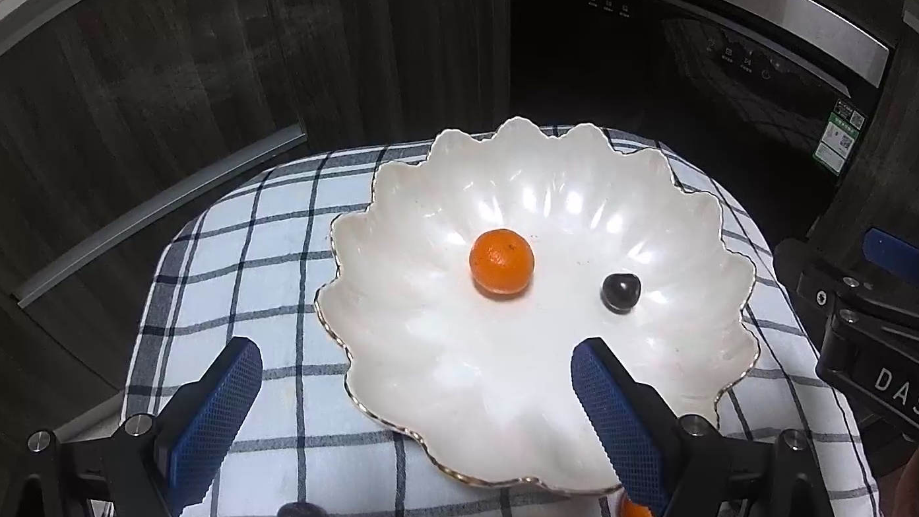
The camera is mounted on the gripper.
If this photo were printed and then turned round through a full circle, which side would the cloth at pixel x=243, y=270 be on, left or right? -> Left
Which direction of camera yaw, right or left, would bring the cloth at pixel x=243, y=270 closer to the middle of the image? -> Left
